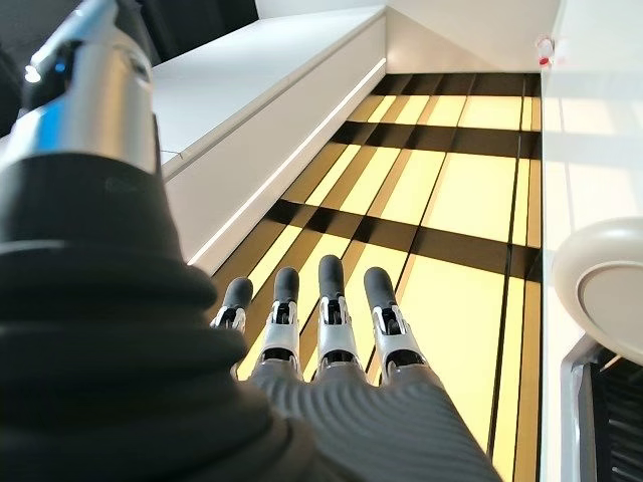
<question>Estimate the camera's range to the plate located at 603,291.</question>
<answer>About 1.1 ft.</answer>
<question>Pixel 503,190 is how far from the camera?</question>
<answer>3.3 ft from the camera.</answer>
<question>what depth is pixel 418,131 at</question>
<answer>4.3 ft or so.</answer>
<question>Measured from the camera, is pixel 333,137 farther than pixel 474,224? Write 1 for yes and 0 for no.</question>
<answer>1</answer>
